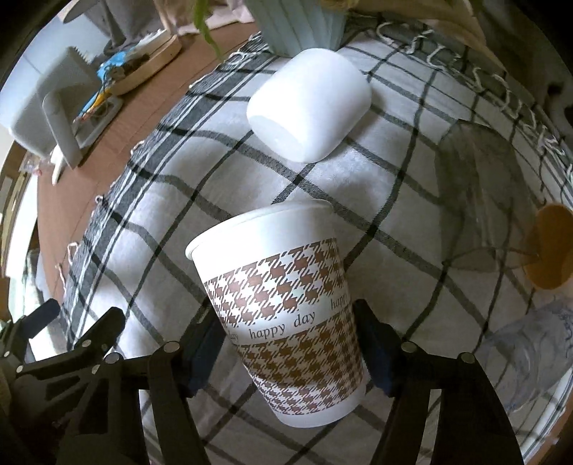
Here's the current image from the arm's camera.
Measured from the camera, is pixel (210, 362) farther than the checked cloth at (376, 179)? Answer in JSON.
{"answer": false}

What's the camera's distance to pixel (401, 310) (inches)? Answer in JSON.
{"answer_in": 4.8}

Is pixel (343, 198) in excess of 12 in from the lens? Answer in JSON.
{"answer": false}

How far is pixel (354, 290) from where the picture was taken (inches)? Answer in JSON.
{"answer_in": 5.1}

